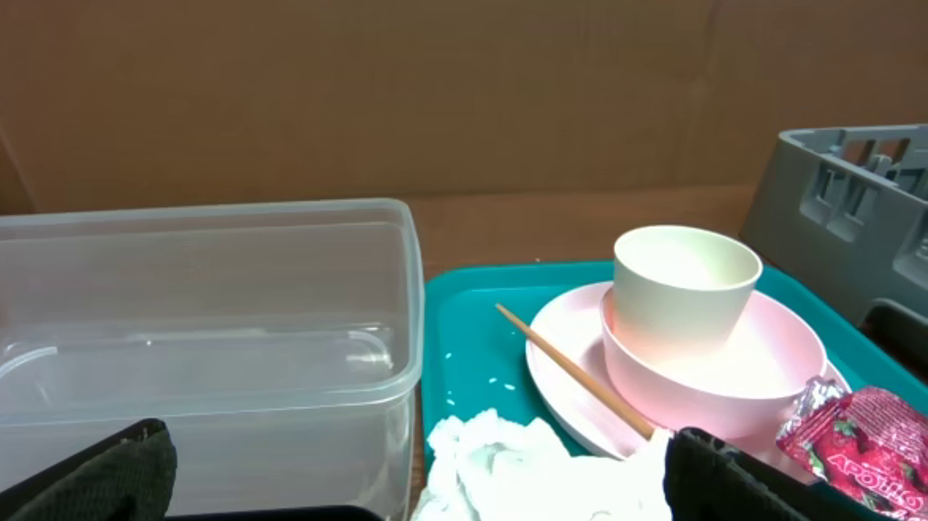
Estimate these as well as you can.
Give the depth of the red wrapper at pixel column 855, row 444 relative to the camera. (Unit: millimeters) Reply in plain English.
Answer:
Depth: 228 mm.
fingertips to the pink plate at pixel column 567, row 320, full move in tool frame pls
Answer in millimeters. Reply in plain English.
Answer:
The gripper should go 105 mm right, 128 mm down and 249 mm forward.
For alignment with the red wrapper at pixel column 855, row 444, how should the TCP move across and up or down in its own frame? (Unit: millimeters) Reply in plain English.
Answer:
It's 195 mm right and 100 mm down.
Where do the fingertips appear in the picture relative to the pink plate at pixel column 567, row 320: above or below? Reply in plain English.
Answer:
In the picture, the fingertips are below the pink plate at pixel column 567, row 320.
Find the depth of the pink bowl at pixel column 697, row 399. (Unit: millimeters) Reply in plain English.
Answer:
It's about 260 mm away.
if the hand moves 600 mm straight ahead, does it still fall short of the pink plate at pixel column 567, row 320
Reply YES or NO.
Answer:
NO
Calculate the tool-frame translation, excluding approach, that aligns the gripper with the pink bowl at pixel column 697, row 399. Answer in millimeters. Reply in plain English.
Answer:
Aligning the claw with the pink bowl at pixel column 697, row 399 in the gripper frame takes 140 mm right and 104 mm down.
